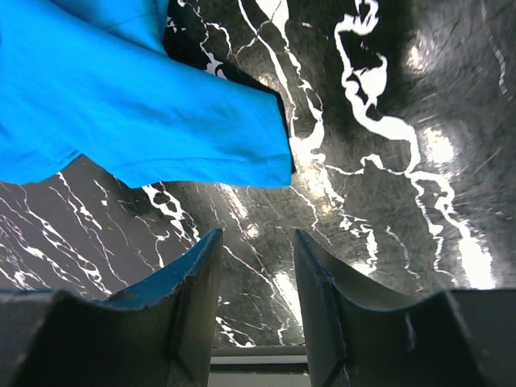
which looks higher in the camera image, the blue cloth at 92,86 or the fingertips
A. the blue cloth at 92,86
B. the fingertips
A
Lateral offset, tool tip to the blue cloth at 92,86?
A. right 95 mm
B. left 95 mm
B
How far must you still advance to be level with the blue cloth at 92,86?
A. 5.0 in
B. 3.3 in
B
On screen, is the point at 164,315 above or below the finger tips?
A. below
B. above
A
